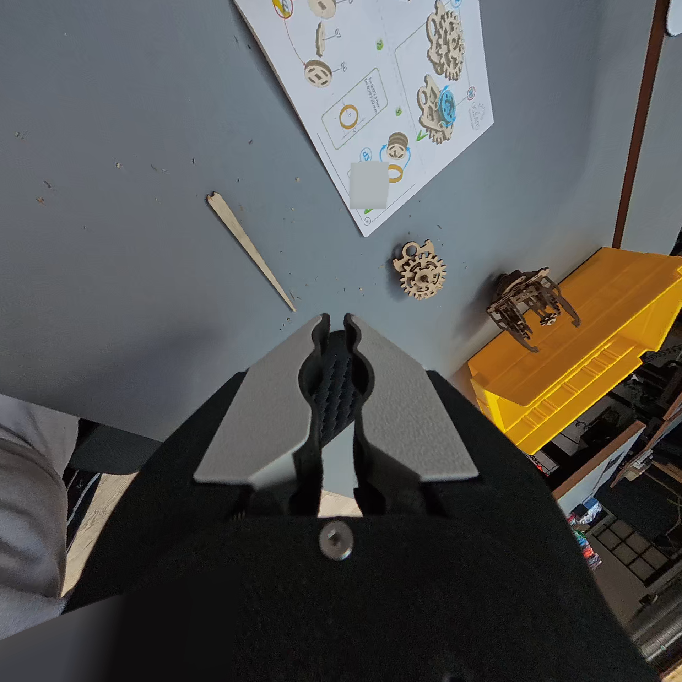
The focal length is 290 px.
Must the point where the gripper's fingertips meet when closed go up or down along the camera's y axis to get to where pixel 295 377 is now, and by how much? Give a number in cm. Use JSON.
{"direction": "down", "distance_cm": 2.5}

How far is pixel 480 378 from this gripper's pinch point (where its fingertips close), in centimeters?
32.1

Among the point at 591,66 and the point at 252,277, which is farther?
the point at 591,66

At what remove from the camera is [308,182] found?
20.0 cm

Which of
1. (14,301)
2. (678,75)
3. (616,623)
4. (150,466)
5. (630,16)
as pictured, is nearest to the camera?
(616,623)

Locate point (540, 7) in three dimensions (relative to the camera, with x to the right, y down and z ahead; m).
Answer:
(0.144, -0.240, 0.206)

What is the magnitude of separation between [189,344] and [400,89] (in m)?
0.236

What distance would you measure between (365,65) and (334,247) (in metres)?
0.111

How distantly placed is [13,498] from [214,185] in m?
0.263

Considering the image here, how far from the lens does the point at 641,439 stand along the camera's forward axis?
3.758 m

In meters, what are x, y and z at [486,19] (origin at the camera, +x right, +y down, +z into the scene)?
(0.099, -0.218, 0.194)

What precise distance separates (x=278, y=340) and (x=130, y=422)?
13.9 centimetres

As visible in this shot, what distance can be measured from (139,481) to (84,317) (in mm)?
176

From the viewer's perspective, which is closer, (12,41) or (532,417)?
(12,41)

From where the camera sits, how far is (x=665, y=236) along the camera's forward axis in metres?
0.500

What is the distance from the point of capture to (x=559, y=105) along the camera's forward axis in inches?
10.14

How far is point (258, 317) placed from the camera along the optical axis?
9.37 inches

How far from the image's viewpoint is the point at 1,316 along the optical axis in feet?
0.543

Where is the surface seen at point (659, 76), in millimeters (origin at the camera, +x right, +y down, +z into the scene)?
(325, -270, 292)

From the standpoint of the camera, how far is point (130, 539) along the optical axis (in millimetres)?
54

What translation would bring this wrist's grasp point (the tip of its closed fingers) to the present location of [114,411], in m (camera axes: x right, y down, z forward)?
(-0.178, 0.069, 0.073)

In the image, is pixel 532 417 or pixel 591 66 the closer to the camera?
pixel 591 66

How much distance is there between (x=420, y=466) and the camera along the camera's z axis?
0.066 meters

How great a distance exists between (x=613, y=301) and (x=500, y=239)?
0.188 metres

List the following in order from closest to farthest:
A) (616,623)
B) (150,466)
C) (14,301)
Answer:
(616,623) < (150,466) < (14,301)

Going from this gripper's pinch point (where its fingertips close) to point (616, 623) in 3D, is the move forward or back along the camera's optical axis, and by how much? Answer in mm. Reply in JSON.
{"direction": "back", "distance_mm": 108}

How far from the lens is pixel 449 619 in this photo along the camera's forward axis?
42 mm
